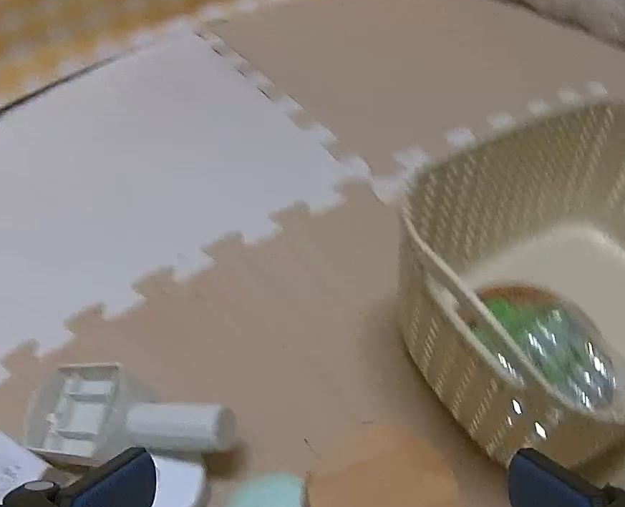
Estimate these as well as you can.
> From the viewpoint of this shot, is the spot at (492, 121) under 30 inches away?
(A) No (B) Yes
B
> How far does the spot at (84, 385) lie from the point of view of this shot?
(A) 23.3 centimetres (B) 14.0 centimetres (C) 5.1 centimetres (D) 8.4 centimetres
A
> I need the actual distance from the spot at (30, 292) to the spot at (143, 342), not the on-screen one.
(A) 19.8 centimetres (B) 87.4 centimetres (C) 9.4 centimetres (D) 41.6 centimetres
C
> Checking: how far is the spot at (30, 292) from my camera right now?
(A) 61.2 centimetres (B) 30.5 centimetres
B
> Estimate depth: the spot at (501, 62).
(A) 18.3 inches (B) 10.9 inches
A
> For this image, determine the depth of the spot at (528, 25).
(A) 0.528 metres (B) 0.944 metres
A
